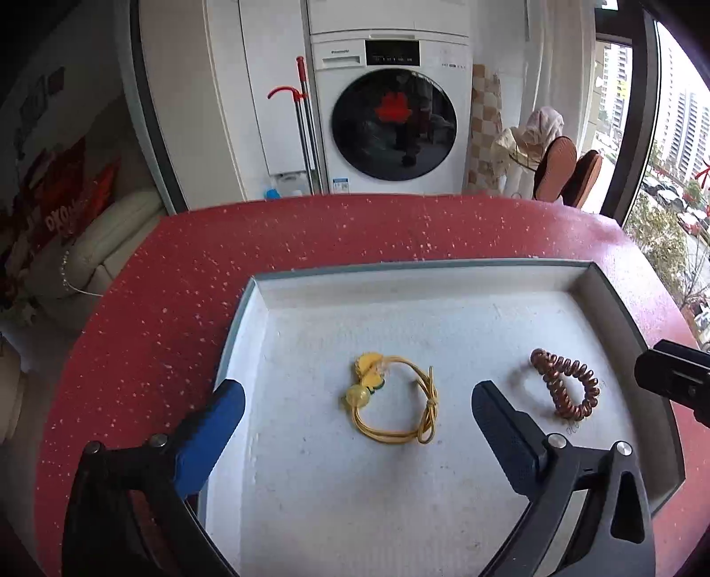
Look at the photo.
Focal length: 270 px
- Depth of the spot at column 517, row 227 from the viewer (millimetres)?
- Maybe 269 millimetres.
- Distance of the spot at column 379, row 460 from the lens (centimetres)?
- Maybe 12.9 centimetres.
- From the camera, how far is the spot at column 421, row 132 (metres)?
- About 0.905 metres from the camera.
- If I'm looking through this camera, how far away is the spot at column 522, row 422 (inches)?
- Roughly 2.9 inches.
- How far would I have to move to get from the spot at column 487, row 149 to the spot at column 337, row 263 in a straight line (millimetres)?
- About 1136 millimetres apart.
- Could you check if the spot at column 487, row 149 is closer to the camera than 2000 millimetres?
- yes
